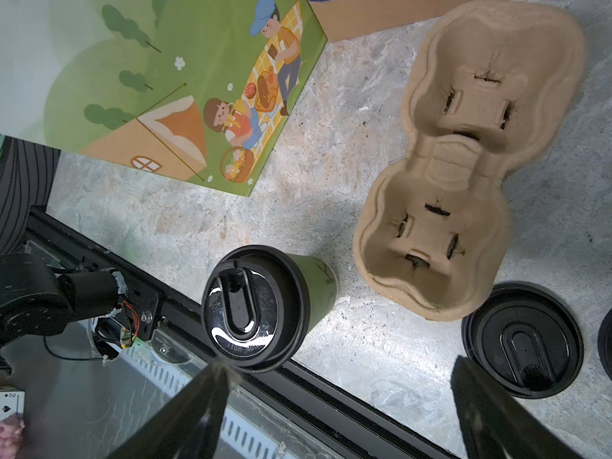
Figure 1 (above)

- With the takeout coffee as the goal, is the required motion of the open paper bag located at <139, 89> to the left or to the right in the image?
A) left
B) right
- B
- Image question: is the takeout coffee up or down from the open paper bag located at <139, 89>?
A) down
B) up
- A
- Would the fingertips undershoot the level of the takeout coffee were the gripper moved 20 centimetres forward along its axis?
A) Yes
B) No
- B
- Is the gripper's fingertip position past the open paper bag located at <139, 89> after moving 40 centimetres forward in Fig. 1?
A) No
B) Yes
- B
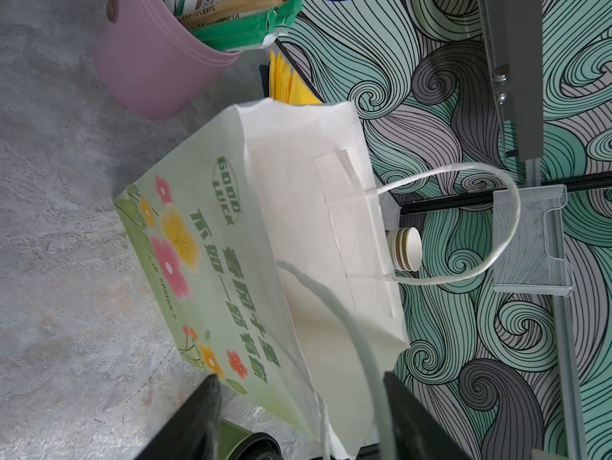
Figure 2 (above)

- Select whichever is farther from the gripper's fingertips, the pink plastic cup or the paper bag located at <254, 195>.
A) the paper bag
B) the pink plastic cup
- B
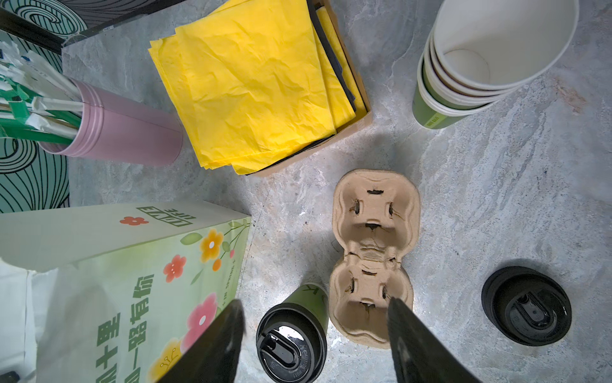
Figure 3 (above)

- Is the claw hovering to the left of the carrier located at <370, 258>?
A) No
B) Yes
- B
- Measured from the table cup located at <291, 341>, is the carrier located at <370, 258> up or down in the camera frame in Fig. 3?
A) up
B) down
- A
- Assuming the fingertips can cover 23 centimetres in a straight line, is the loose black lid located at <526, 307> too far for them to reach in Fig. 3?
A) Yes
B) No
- A
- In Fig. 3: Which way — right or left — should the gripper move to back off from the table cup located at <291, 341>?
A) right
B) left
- A
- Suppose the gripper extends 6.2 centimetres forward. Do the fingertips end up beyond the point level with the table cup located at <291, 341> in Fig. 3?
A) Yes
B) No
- B
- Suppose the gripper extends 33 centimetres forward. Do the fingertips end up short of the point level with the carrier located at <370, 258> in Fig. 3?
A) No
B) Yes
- A
